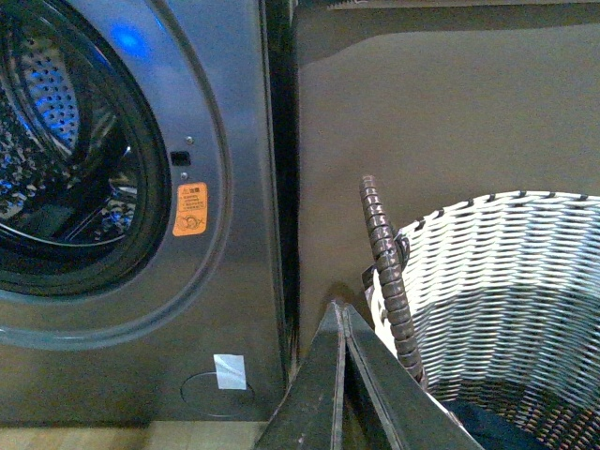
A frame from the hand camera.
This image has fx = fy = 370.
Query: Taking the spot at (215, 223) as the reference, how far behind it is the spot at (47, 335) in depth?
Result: 10.0cm
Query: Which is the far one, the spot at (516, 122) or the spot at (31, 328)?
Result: the spot at (31, 328)
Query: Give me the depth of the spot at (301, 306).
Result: 48.7cm
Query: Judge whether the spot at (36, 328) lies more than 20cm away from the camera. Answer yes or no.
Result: yes
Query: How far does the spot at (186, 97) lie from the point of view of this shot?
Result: 33.5cm
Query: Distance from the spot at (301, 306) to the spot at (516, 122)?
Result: 31.7cm
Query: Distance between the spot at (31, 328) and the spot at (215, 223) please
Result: 32.1cm
